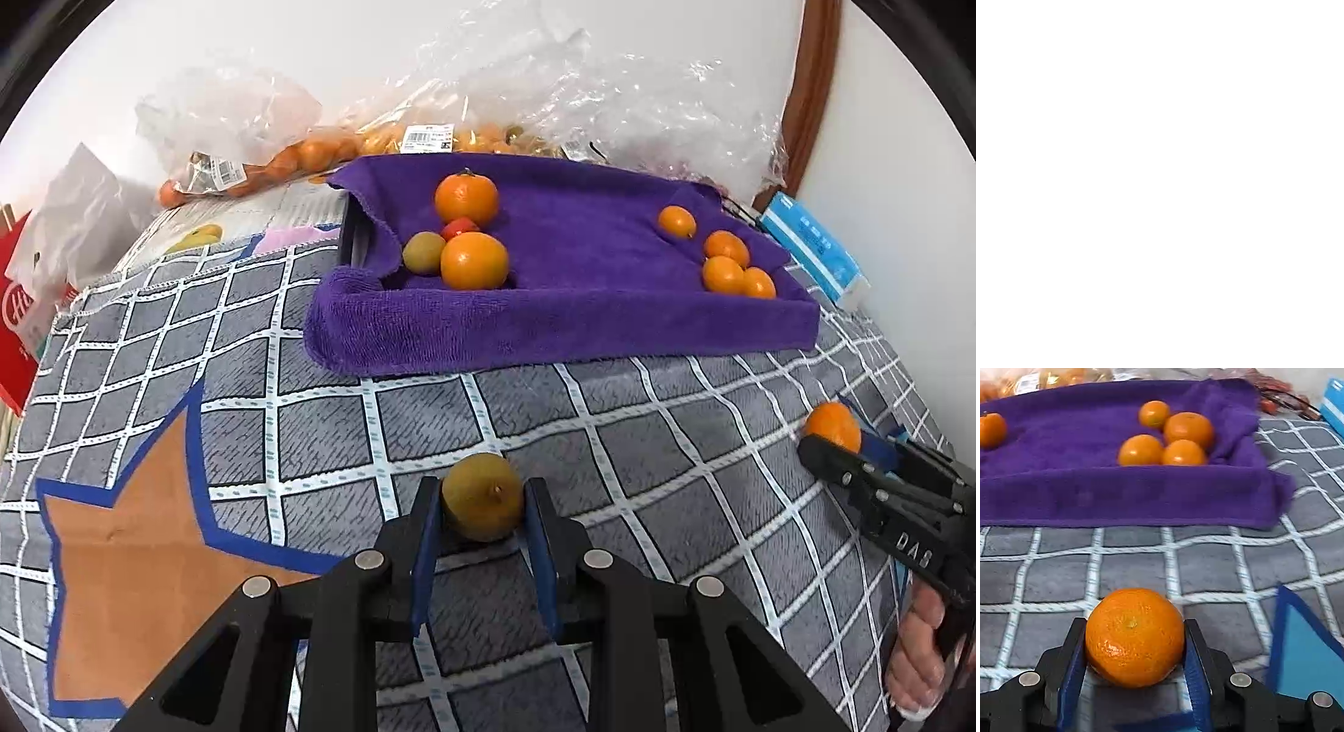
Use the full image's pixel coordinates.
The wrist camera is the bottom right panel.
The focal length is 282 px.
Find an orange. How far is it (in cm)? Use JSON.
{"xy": [1135, 638], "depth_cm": 9.7}
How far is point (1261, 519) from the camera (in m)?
0.164
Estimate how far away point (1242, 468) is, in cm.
15.2
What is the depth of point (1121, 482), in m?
0.160
